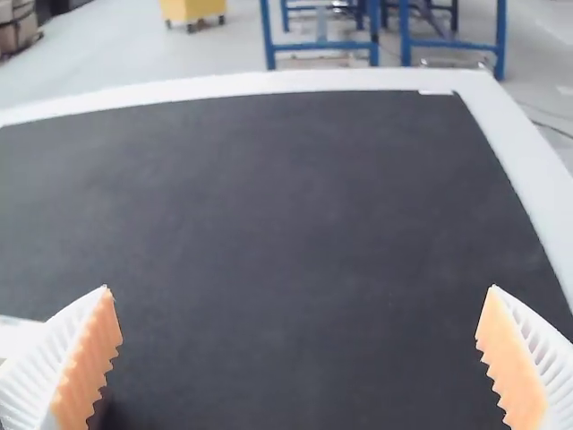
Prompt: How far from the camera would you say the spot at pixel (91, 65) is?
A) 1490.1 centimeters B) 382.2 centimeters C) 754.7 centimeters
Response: B

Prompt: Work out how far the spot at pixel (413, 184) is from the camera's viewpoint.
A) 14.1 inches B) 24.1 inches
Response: B

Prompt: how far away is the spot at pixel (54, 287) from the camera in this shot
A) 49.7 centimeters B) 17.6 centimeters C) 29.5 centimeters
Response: A

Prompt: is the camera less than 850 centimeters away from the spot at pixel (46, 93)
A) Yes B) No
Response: A

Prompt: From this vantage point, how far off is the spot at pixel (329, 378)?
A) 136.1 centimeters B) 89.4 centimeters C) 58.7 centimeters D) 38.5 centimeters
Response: D

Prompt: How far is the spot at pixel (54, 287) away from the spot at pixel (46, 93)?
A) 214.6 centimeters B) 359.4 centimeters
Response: B

